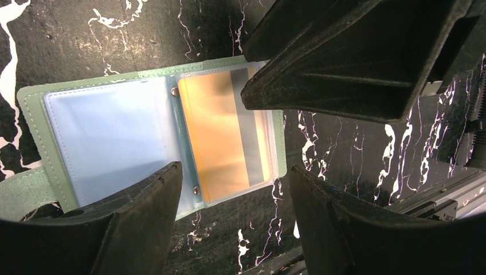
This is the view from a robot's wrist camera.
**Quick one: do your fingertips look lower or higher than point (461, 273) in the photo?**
higher

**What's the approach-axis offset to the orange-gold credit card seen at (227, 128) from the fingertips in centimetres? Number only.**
3.3

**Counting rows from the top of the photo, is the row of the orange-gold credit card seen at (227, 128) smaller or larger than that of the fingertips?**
smaller

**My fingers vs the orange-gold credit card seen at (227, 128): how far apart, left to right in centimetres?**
left by 0.5

